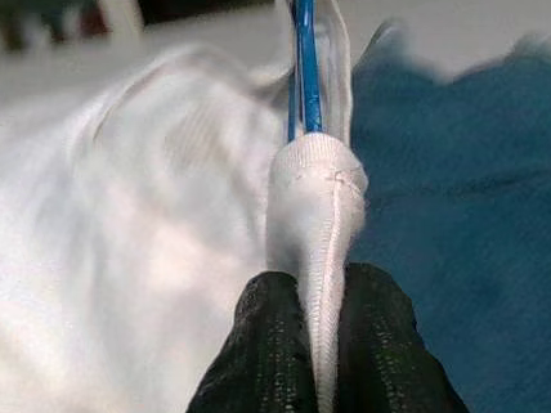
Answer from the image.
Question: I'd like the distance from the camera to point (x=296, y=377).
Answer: 0.063 m

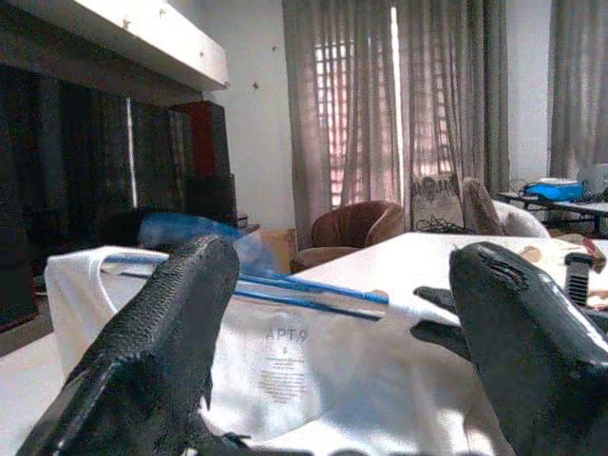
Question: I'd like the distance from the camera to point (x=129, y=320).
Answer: 0.065 m

